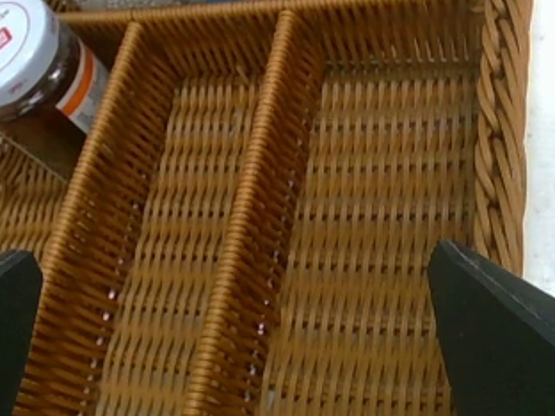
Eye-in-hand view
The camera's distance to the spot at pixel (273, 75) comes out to 303 mm.
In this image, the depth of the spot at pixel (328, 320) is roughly 303 mm.
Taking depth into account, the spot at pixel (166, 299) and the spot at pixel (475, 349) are 232 mm apart.
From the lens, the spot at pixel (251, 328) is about 291 mm away.
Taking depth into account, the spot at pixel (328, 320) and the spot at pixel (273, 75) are 108 mm apart.
